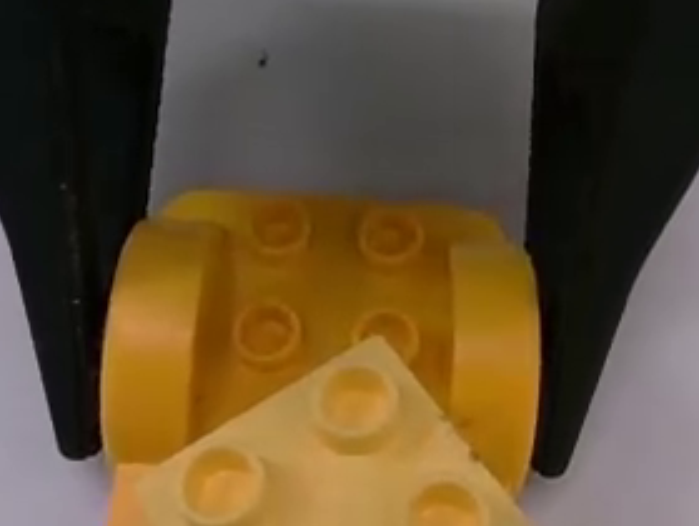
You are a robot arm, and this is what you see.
Q1. Give me the depth of pixel [484, 384]. Round it.
A1. 13 cm

Q2. Is distance camera to pixel [274, 38] smaller than 10 cm?
A2. nope

Q3. Estimate the distance between the camera and pixel [154, 199]. Round it.
A3. 17 cm

